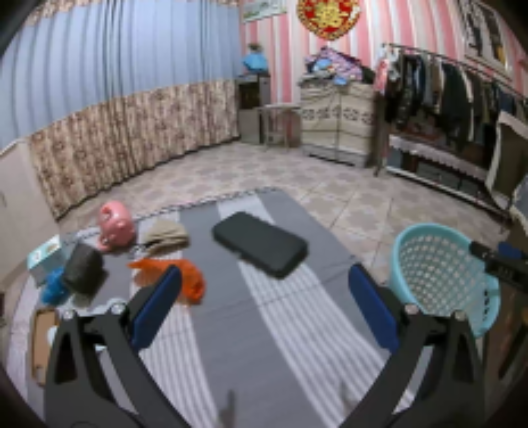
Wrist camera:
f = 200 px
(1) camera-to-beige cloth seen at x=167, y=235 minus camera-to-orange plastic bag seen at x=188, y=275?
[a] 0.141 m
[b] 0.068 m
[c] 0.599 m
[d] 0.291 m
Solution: b
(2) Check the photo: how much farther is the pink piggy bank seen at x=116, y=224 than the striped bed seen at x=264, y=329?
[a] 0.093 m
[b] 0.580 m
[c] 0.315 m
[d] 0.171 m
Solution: a
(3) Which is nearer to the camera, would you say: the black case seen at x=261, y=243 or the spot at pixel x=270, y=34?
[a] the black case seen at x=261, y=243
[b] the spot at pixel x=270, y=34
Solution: a
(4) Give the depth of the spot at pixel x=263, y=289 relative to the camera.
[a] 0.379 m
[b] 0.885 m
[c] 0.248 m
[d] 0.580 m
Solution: c
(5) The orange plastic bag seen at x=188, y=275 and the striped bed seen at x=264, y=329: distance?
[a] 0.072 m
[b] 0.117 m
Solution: b
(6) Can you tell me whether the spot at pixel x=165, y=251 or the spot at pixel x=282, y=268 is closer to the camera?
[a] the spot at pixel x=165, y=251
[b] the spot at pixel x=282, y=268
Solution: b
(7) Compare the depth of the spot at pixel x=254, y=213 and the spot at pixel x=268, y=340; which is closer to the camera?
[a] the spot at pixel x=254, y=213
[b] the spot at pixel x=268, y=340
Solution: b
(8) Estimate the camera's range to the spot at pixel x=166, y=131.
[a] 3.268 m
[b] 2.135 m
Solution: b
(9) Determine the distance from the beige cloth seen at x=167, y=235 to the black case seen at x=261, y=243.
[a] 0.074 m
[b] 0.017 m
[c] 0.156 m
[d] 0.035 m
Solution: c
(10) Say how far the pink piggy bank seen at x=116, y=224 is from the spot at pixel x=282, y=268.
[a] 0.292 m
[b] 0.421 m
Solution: a
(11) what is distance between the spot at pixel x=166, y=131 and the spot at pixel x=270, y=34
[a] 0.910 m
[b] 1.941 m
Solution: b
